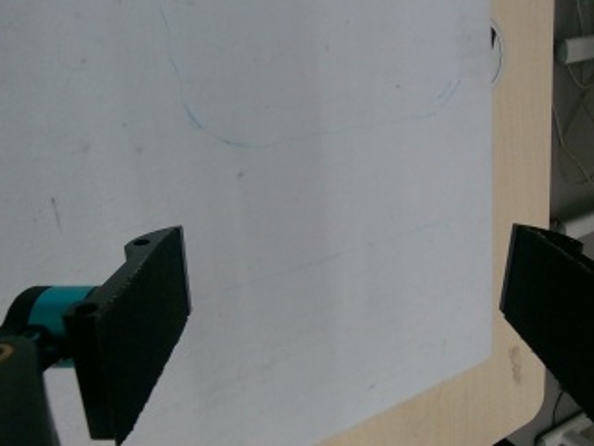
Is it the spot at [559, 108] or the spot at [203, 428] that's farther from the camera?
the spot at [559, 108]

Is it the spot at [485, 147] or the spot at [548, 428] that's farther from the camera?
the spot at [548, 428]

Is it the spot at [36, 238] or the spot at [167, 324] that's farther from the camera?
the spot at [36, 238]

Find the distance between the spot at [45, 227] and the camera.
17.7 cm

